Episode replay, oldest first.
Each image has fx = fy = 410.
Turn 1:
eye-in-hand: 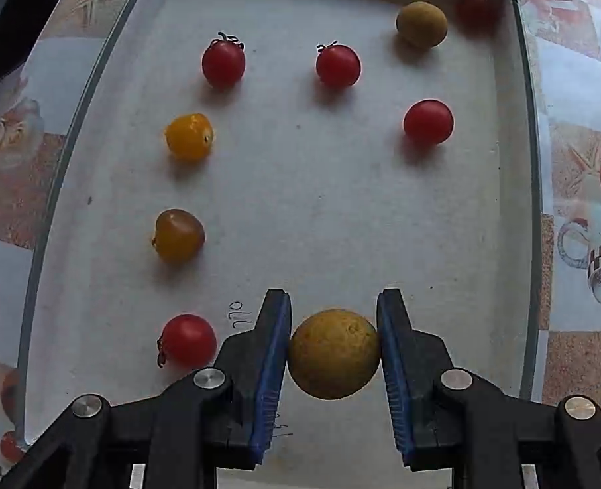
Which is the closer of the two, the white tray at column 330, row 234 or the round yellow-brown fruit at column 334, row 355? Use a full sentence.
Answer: Of the white tray at column 330, row 234 and the round yellow-brown fruit at column 334, row 355, the camera is closer to the round yellow-brown fruit.
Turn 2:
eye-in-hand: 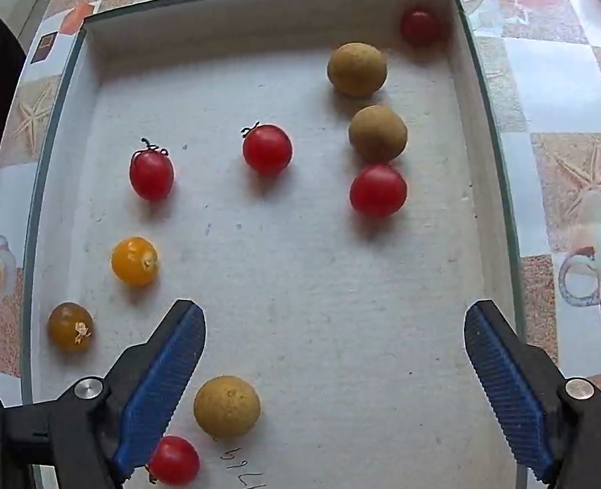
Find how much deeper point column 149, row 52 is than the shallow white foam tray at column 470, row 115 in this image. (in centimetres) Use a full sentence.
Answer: The depth of point column 149, row 52 exceeds that of the shallow white foam tray at column 470, row 115 by 4 cm.
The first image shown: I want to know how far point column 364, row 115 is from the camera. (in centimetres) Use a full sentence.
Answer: Point column 364, row 115 lies at roughly 19 cm from the camera.
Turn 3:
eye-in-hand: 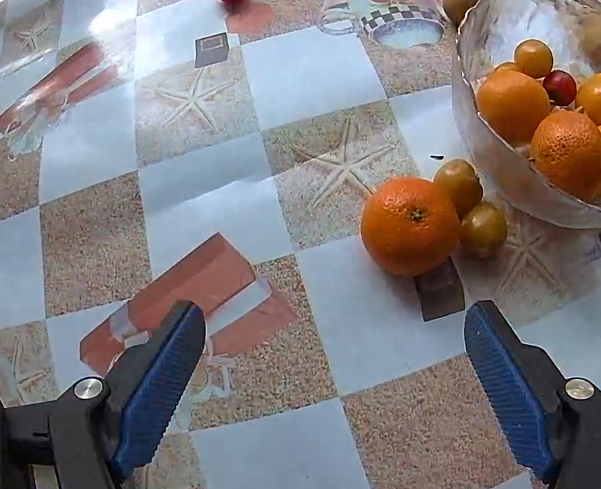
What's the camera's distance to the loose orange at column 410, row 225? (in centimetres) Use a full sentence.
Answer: In camera coordinates, the loose orange at column 410, row 225 has a depth of 14 cm.
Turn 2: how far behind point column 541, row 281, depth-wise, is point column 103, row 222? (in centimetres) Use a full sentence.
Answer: Relative to point column 541, row 281, point column 103, row 222 is further back by 3 cm.
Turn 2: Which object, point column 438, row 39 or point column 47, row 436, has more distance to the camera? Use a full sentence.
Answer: In terms of distance to the camera, between point column 438, row 39 and point column 47, row 436 the larger belongs to point column 438, row 39.
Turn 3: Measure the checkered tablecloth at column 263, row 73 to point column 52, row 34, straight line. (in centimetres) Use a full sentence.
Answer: A straight line from the checkered tablecloth at column 263, row 73 to point column 52, row 34 would be 18 cm long.
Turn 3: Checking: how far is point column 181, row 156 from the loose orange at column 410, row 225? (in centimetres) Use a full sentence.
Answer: Point column 181, row 156 and the loose orange at column 410, row 225 are 12 cm apart.
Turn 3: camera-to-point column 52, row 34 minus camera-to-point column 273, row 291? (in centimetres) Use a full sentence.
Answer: The distance from the camera to point column 52, row 34 exceeds that to point column 273, row 291 by 6 cm.
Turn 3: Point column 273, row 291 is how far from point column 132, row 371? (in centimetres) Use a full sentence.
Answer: The distance of point column 132, row 371 from point column 273, row 291 is about 9 cm.
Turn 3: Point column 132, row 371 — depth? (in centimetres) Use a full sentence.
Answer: The camera depth at point column 132, row 371 is 8 cm.
